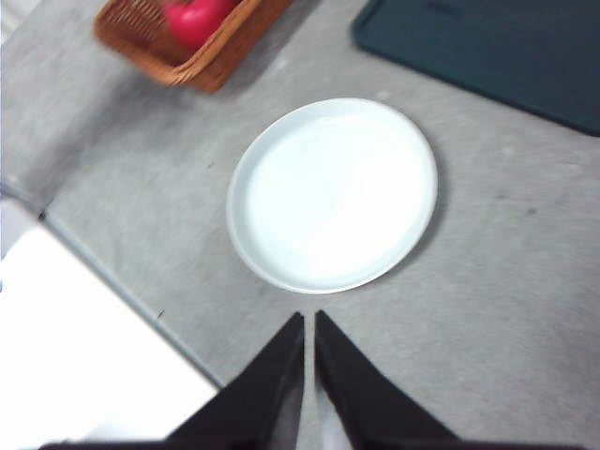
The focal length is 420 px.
the point at (334, 89) z distance from camera: 42.6 centimetres
depth of the point at (541, 71): 35.5 centimetres
the point at (469, 423) to the point at (262, 361) depth separation: 19.6 centimetres
camera depth of the point at (304, 171): 39.8 centimetres
lens-to-point at (77, 174) distance: 50.5 centimetres
the point at (97, 219) depth from viewpoint: 46.8 centimetres
